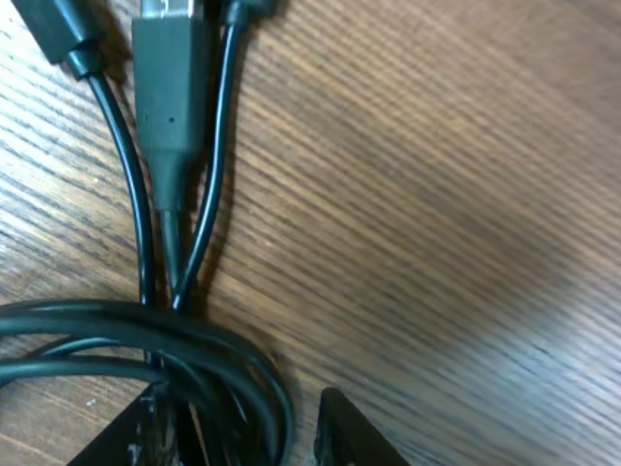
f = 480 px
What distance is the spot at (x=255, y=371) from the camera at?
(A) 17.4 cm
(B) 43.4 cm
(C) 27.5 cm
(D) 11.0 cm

D

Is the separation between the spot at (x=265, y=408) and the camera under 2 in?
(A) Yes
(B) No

B

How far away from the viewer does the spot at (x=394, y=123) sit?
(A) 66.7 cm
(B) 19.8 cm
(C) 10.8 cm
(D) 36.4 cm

C

